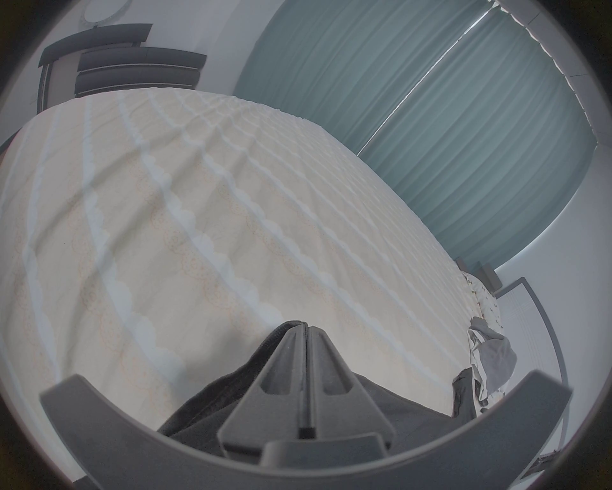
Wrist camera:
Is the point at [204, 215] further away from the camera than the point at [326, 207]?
No.
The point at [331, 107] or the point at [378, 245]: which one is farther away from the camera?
The point at [331, 107].
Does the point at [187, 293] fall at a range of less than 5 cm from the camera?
No.
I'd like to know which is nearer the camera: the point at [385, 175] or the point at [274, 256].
The point at [274, 256].
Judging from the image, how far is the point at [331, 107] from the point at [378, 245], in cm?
~143.9 cm.
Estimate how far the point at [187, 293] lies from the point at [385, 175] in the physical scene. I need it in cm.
~150.0 cm.
